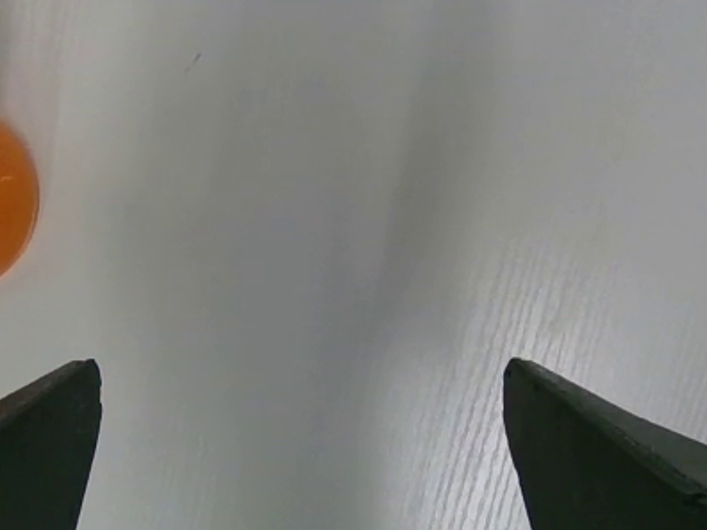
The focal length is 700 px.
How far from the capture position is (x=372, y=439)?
31.3 centimetres

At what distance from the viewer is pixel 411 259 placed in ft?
1.015

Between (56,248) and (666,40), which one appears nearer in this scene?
(666,40)

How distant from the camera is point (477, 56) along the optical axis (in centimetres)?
30.5

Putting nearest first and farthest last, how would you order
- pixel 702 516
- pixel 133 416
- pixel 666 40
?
pixel 702 516 < pixel 666 40 < pixel 133 416

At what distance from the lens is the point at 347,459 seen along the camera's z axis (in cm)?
31.4

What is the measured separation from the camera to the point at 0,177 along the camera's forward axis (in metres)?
0.300

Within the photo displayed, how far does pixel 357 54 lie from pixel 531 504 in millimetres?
226

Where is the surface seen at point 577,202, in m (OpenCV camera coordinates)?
(0.094, -0.026, 0.303)

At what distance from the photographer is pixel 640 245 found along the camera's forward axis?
301 mm

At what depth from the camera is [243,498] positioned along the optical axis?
31.9cm

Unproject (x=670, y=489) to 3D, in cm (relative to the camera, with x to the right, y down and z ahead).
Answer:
(3.7, 2.6, 8.2)

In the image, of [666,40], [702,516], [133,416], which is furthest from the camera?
[133,416]

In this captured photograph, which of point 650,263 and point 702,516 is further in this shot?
point 650,263

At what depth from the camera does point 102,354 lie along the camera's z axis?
0.323 metres

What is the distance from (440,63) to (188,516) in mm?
236

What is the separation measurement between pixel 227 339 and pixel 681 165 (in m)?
0.208

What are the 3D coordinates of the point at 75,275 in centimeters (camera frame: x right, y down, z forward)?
(-13.2, 0.5, 32.3)

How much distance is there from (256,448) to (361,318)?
3.07 inches

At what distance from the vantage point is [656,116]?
0.982 ft

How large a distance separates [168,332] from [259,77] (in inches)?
4.86

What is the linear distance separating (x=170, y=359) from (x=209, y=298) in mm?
35

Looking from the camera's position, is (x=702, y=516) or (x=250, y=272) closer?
(x=702, y=516)
